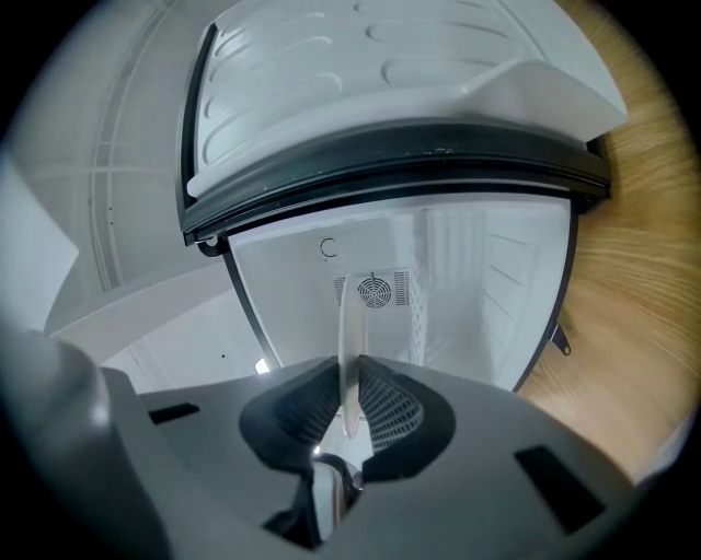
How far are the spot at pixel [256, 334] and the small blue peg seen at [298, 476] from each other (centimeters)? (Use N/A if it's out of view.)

N/A

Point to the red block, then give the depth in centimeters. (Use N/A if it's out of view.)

N/A

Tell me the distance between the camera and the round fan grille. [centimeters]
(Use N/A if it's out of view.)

38.5 centimetres

